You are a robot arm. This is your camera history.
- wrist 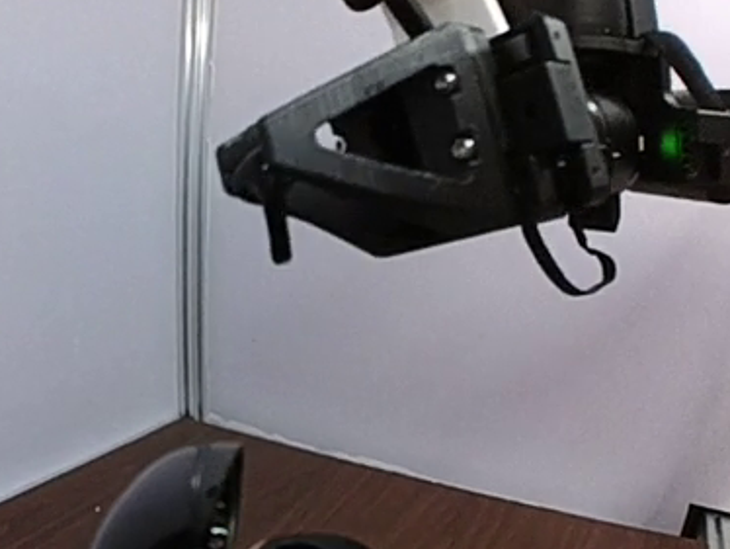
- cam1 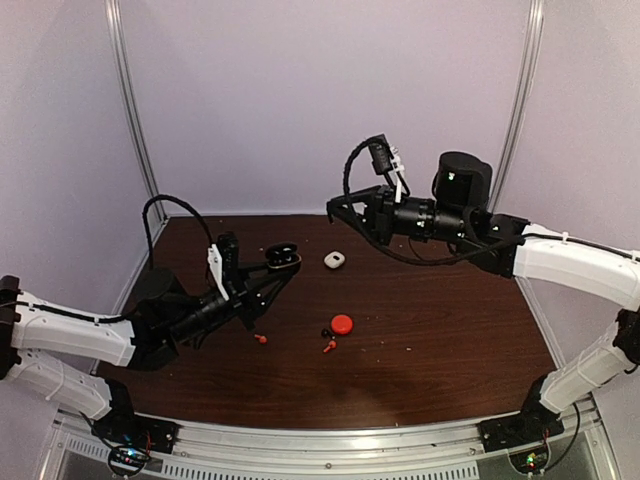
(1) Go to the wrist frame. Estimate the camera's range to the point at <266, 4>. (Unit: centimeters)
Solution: 84.4 cm
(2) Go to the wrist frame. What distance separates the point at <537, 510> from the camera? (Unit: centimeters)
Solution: 67.9 cm
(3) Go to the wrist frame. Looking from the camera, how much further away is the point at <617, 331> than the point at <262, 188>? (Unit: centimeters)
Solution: 51.9 cm
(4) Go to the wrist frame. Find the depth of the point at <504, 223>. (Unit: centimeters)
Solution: 19.7 cm
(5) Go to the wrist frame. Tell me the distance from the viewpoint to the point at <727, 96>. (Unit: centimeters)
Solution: 28.4 cm
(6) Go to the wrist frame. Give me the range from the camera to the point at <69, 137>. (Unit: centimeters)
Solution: 70.5 cm
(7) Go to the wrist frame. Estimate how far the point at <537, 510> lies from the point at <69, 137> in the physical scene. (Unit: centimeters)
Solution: 68.2 cm
